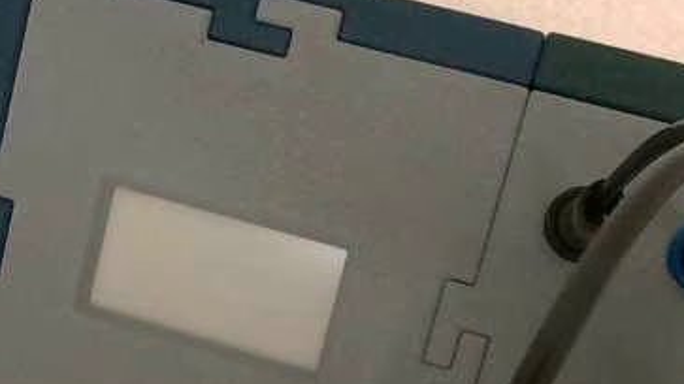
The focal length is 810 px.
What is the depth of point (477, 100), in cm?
14.4
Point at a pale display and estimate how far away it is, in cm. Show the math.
Location: (213, 281)
Edge pixels: (99, 246), (333, 312)
Apparent size = √((333 − 99)² + (312 − 246)²) = 243 px
Physical size ≈ 4.8 cm
Distance from the camera = focal length × physical size / apparent size = 810 × 4.8 / 243 = 16.0 cm
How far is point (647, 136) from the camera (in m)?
0.141
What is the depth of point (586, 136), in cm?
14.2
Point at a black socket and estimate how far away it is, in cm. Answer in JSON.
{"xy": [571, 223], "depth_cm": 14.0}
